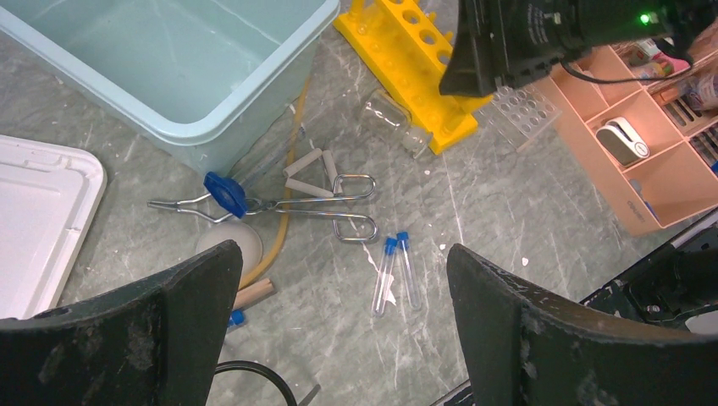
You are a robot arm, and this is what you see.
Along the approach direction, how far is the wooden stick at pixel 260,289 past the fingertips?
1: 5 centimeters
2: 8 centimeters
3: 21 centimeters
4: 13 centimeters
2: 8 centimeters
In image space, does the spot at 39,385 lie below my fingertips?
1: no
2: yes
2: yes
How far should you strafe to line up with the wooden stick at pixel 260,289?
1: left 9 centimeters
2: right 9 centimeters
1: left 9 centimeters
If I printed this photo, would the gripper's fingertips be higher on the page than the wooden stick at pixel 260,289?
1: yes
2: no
1: yes
